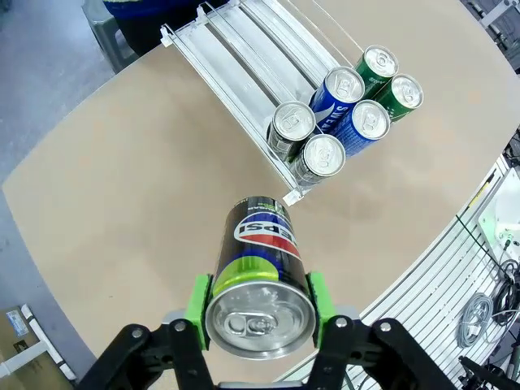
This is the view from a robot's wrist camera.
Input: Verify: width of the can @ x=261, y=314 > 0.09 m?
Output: Nope.
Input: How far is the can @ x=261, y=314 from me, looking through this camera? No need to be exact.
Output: Roughly 12 cm.
